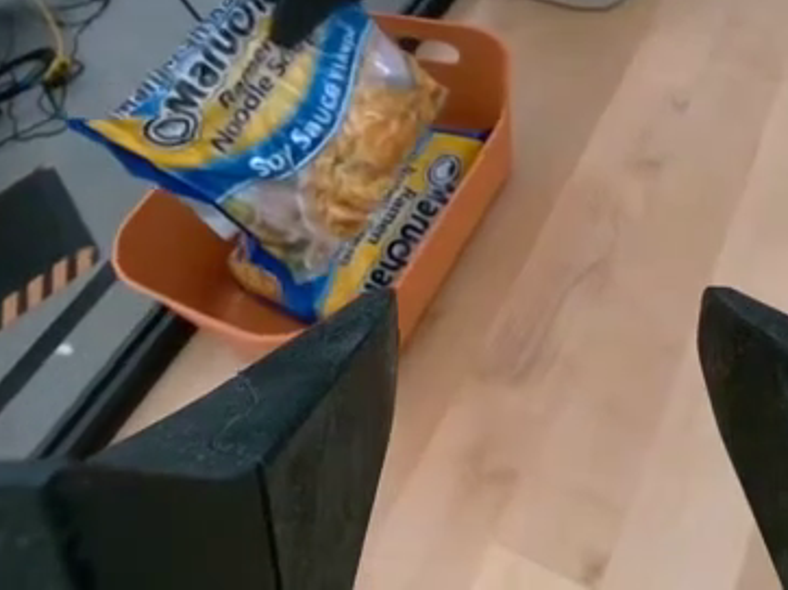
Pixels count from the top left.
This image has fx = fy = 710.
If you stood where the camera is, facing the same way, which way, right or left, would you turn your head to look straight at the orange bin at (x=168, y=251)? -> Left
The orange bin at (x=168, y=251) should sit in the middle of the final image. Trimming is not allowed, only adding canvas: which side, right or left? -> Left
